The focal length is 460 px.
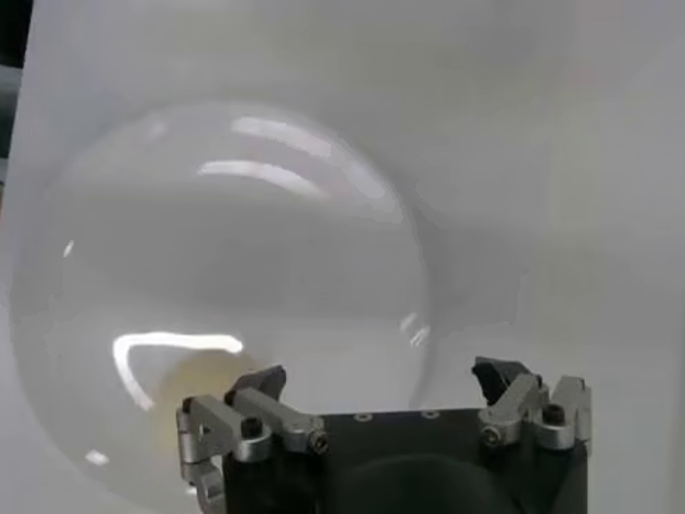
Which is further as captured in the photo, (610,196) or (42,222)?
(610,196)

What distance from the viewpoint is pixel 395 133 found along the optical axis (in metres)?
0.393

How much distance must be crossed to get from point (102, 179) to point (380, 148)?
0.722ft

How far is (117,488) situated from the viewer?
1.141 ft

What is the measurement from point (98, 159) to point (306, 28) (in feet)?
0.652

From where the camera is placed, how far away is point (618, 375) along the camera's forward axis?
15.61 inches

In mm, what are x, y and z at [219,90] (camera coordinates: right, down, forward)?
(-101, -137, 384)

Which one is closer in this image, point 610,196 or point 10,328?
point 10,328

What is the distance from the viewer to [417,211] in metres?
0.390

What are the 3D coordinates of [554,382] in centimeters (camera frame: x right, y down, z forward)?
(18.5, 10.8, 39.0)

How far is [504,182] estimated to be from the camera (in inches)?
15.65

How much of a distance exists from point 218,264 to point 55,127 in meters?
0.170

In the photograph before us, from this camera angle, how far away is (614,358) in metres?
0.397

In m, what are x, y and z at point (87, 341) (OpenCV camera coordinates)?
(-0.197, 0.065, 0.358)

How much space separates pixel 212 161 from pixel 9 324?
195mm

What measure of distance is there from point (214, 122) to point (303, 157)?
0.073 metres

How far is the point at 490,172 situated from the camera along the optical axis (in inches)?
15.63

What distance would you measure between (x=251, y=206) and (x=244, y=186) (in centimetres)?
1.6

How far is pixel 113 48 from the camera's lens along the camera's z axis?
37.9cm

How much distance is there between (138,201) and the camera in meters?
0.362
